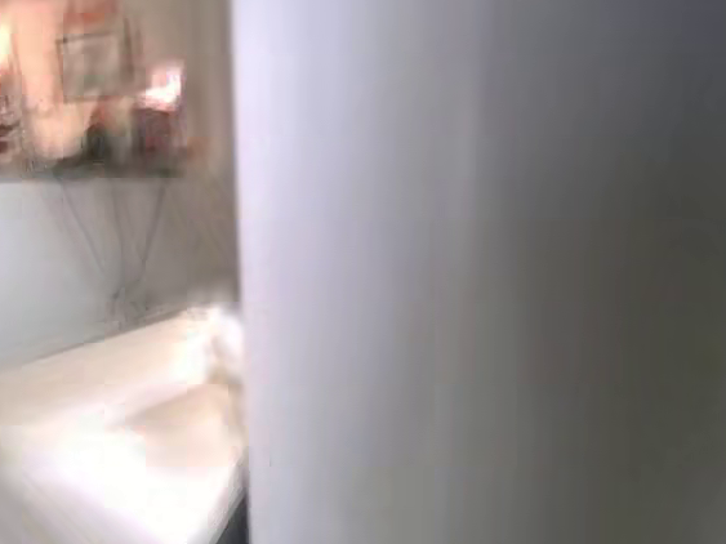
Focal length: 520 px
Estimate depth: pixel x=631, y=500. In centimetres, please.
approx. 5.5 centimetres
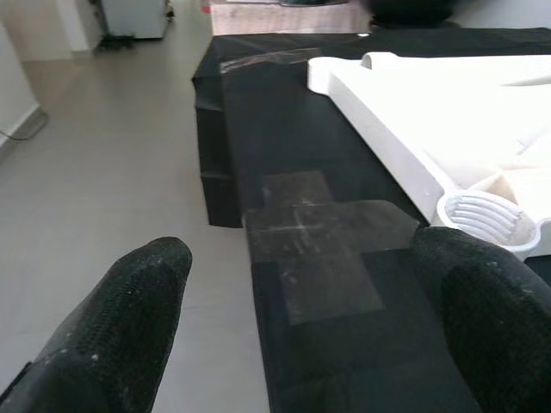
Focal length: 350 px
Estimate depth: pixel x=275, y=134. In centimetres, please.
approx. 38.0 centimetres
